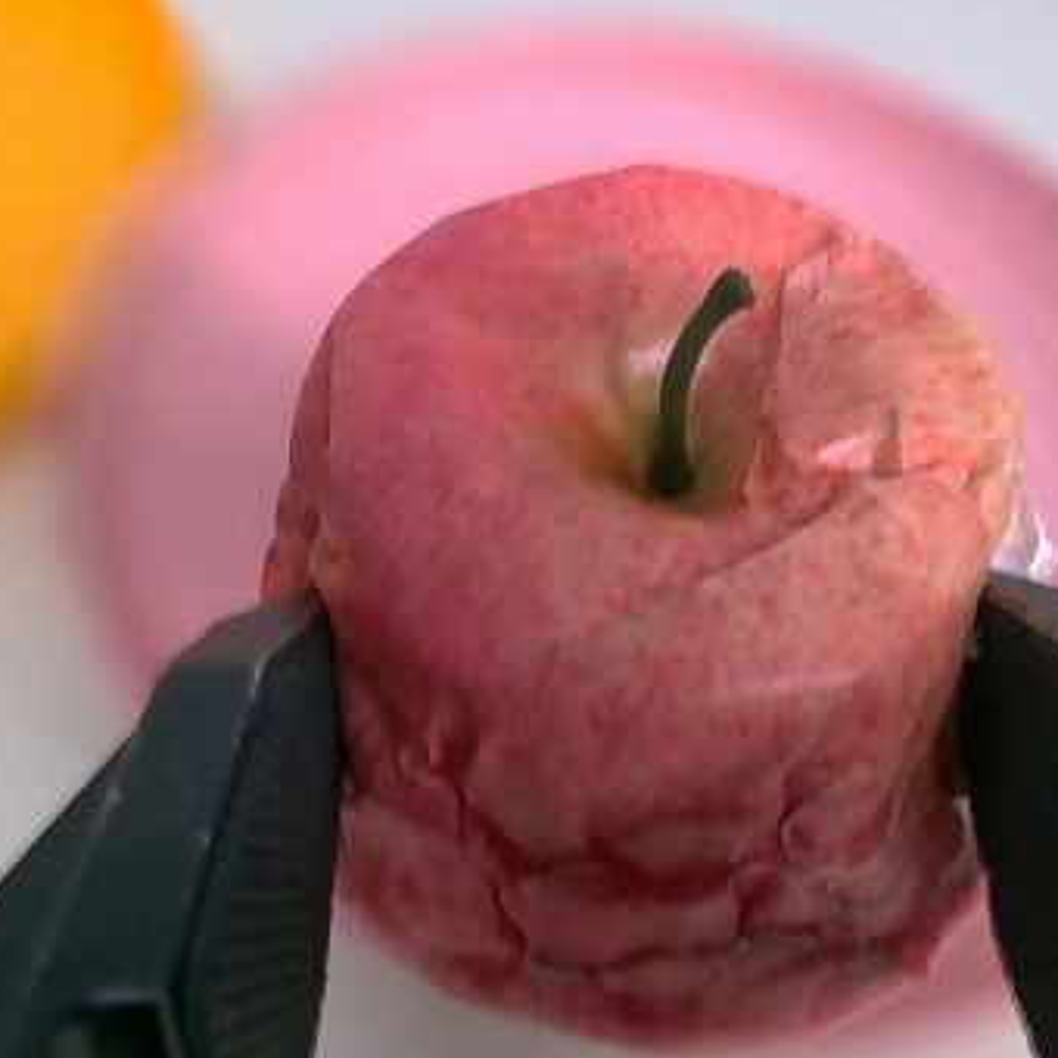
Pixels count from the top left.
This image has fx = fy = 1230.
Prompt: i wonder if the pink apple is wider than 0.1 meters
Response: No

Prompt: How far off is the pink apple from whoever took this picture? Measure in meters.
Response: 0.079

